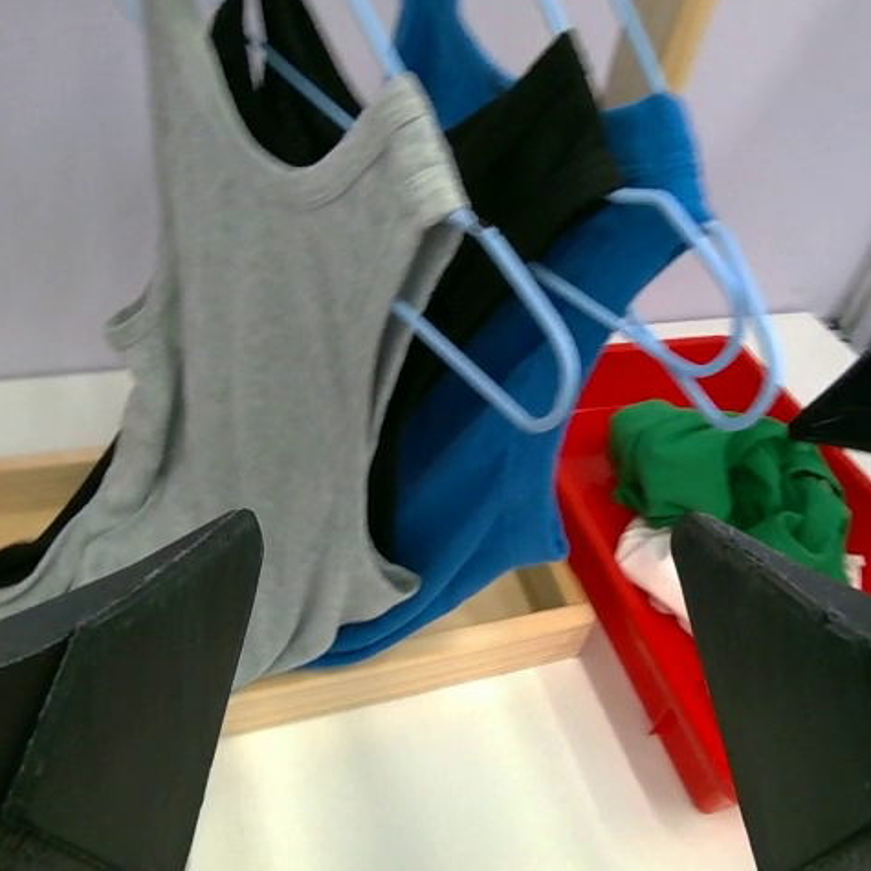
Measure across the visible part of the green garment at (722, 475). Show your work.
Real size ≈ 20.8 cm
Edges: (611, 443), (849, 512)
Apparent size = √((849 - 611)² + (512 - 443)²) = 248 px
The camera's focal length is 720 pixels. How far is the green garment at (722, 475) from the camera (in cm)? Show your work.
Depth = focal length · real size / apparent size = 720 · 20.8 / 248 = 60.4 cm
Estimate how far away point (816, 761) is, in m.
0.09
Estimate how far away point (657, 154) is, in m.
0.23
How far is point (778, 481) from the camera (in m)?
0.62
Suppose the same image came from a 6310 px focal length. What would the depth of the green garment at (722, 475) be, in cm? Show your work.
Depth = focal length · real size / apparent size = 6310 · 20.8 / 248 = 529.2 cm
